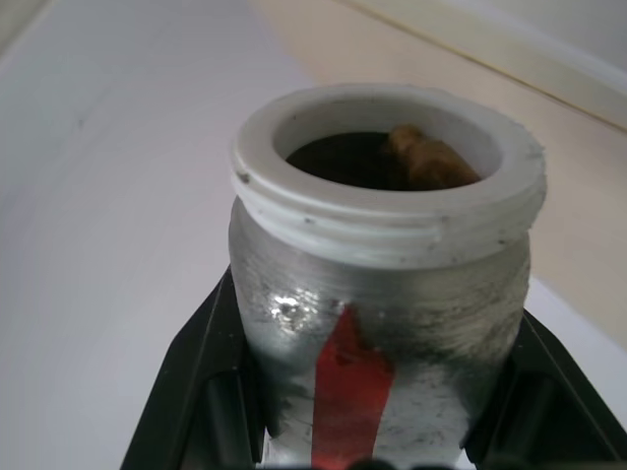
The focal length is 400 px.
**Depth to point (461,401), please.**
61 millimeters

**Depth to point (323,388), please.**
58 millimeters

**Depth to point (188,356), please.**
61 millimeters

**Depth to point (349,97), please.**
64 millimeters

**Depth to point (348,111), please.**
65 millimeters

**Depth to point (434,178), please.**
63 millimeters

